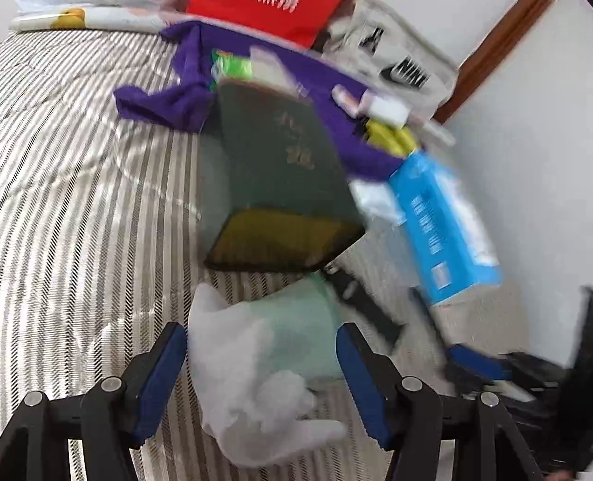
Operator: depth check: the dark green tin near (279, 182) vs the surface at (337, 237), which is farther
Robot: The farther one is the surface at (337, 237).
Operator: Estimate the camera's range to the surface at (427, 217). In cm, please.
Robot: I'd say 27.1 centimeters.
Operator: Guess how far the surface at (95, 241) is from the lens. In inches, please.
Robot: 5.2 inches, roughly.
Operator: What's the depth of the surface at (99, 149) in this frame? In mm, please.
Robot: 162 millimeters from the camera.
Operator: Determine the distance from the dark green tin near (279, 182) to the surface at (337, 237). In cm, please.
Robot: Close to 4.8 centimeters.
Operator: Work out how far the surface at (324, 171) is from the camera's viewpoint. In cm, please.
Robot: About 15.8 centimeters.
